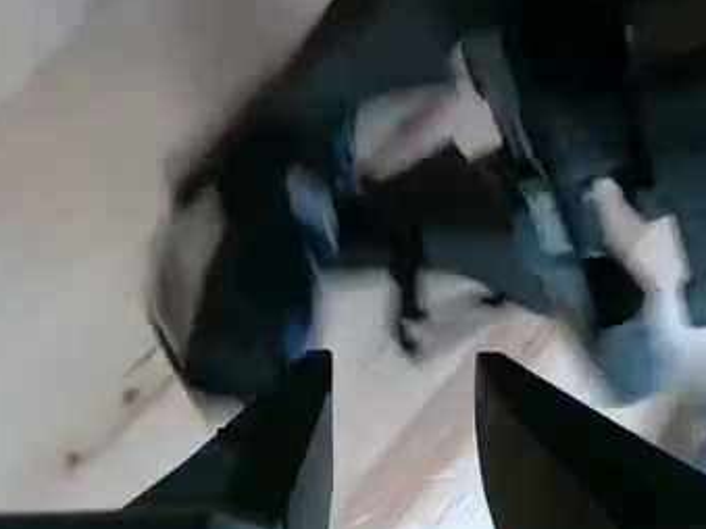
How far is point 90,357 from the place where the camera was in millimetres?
203

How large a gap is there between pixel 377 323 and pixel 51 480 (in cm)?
11.7

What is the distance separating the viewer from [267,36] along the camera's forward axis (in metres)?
0.209

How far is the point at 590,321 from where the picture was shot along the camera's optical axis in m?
0.161

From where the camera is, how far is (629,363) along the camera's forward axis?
165mm

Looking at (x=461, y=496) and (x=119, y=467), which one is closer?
(x=119, y=467)

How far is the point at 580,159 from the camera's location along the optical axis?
0.133m

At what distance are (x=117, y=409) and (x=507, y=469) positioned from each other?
0.507ft

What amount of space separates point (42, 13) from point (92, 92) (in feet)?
0.077

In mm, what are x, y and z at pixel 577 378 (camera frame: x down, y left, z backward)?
(48, -96, -288)

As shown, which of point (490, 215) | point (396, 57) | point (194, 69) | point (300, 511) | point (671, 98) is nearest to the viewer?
point (300, 511)

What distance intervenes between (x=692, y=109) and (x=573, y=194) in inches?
1.69

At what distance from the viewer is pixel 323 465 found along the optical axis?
0.085m

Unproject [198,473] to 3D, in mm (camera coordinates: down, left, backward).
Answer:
(21, 15, -67)

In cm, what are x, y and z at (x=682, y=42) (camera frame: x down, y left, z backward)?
(-3.4, -5.0, -10.2)

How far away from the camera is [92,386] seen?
0.673ft

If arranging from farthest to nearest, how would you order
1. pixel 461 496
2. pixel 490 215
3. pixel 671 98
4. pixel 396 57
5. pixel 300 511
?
pixel 461 496
pixel 490 215
pixel 396 57
pixel 671 98
pixel 300 511

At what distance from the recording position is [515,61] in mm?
129

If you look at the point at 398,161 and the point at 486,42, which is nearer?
the point at 486,42

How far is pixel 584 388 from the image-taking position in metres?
0.290

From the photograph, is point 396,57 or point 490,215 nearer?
point 396,57

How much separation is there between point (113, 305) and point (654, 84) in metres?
0.161

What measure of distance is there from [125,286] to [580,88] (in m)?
0.141
